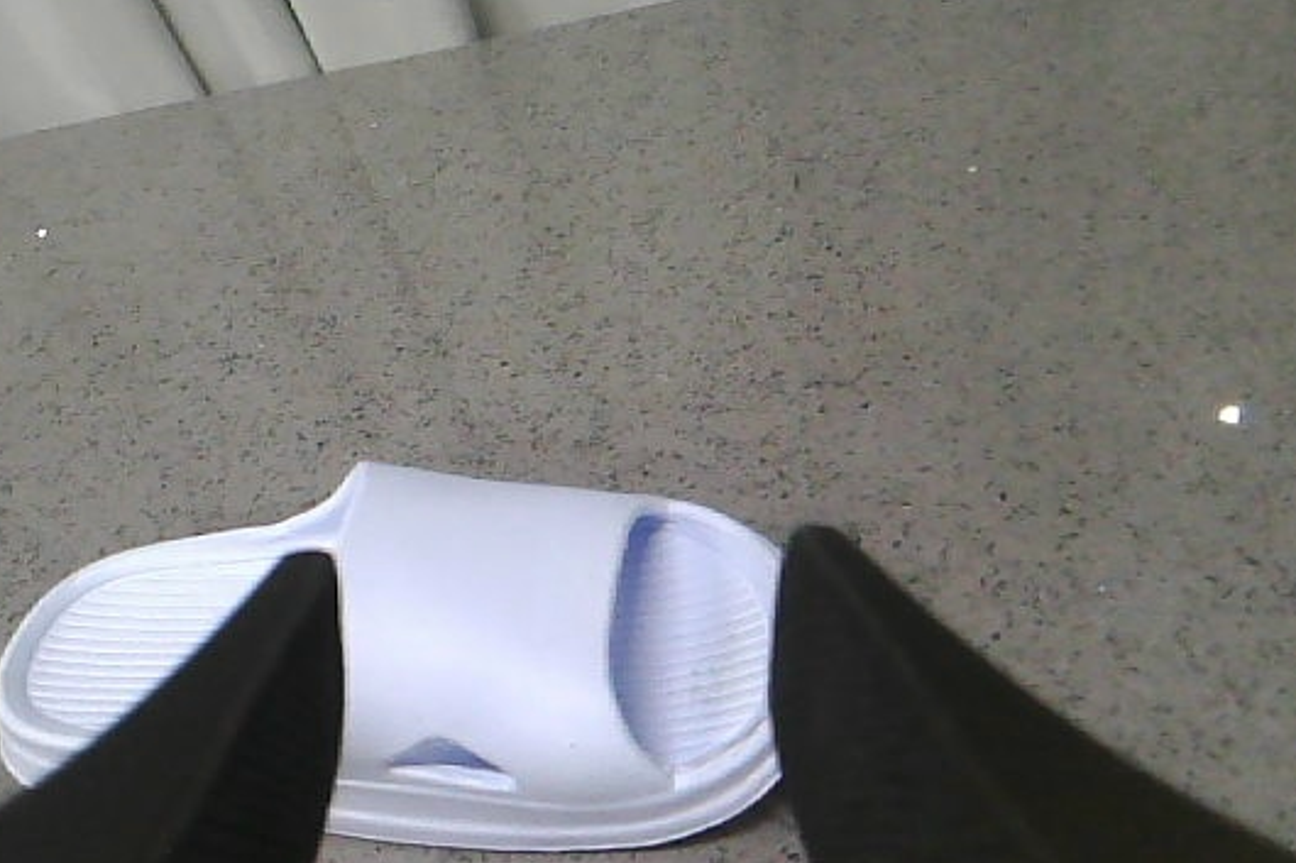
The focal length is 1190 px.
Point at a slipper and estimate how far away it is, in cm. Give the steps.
Location: (558, 649)
Endpoints: (373, 836), (417, 469)
Apparent span = √((417 − 373)² + (836 − 469)²) = 370 px
Physical span ≈ 9.5 cm
Distance = focal length × physical span ÷ apparent span = 1190 × 9.5 ÷ 370 = 30.6 cm
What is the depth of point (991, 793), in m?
0.07
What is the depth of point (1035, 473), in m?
0.34
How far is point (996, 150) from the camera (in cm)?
46.9
